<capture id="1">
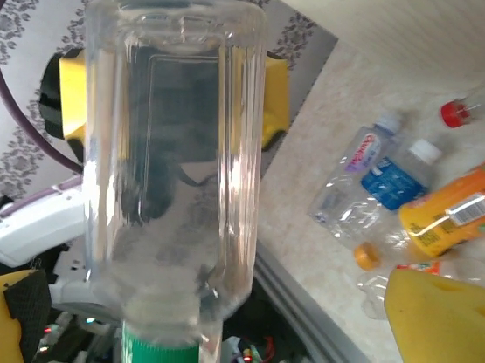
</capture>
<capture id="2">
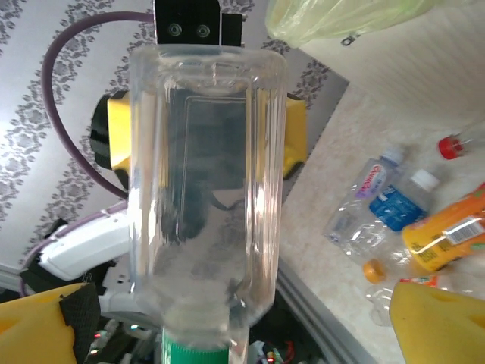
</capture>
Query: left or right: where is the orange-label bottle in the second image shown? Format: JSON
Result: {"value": "right"}
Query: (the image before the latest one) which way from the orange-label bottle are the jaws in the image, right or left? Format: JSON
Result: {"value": "left"}
